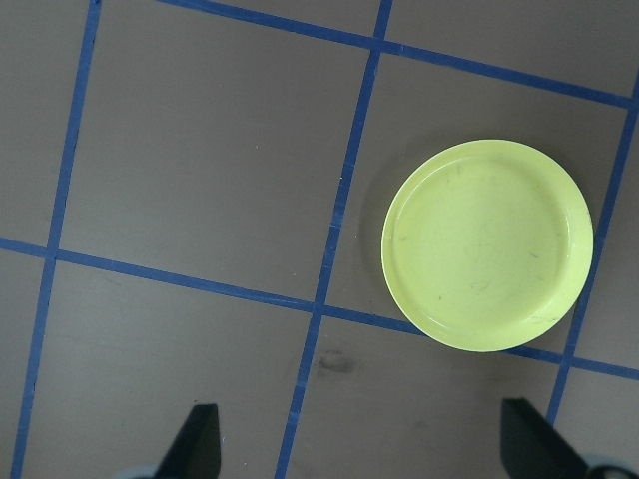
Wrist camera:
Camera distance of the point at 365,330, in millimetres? Approximately 422 millimetres
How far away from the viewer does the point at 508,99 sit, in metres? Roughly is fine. Approximately 0.40 metres
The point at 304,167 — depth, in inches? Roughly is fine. Approximately 16 inches
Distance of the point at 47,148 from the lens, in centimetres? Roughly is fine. Approximately 40 centimetres
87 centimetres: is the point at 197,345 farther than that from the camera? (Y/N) N
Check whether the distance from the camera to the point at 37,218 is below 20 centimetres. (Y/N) N
